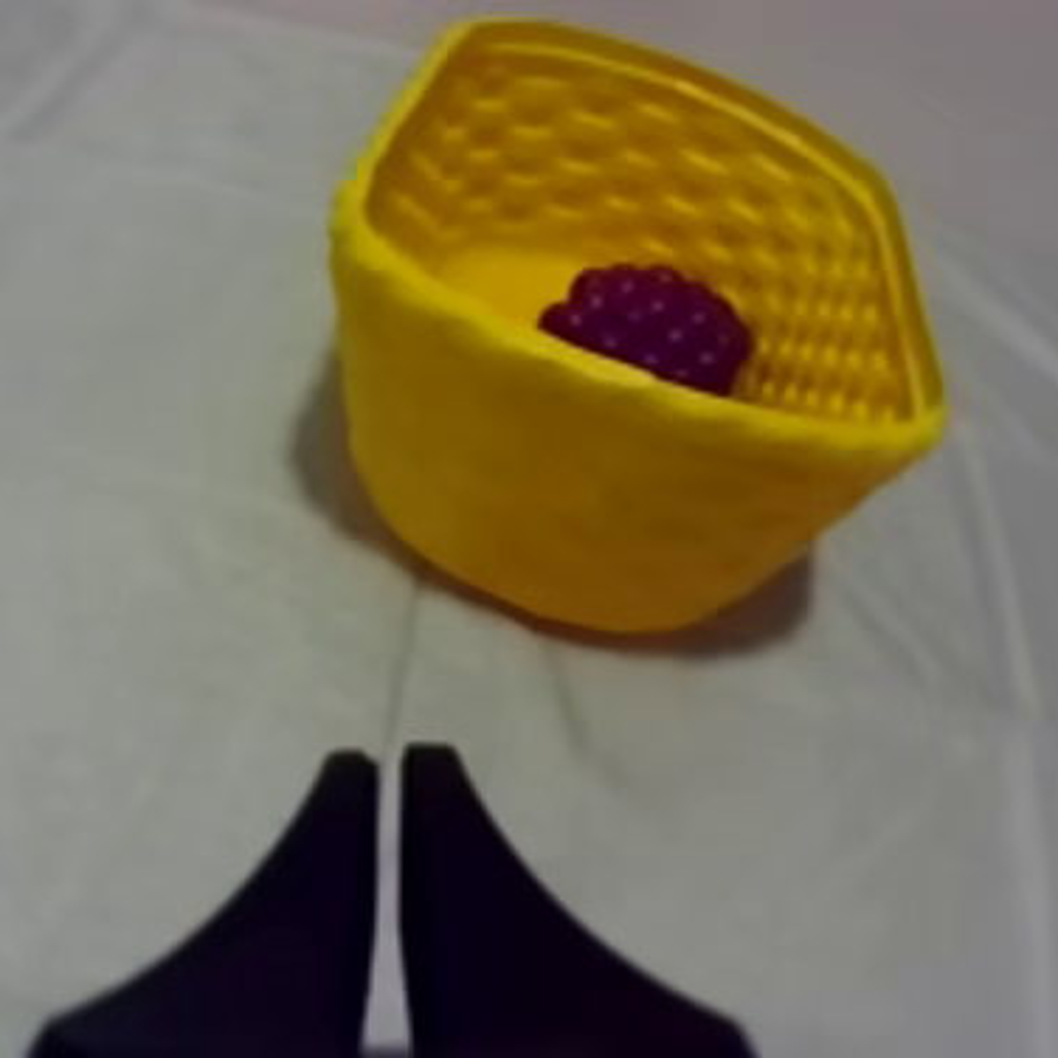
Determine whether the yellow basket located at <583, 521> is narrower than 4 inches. Nope.
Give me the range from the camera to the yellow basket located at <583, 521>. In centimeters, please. 28.8 centimeters.
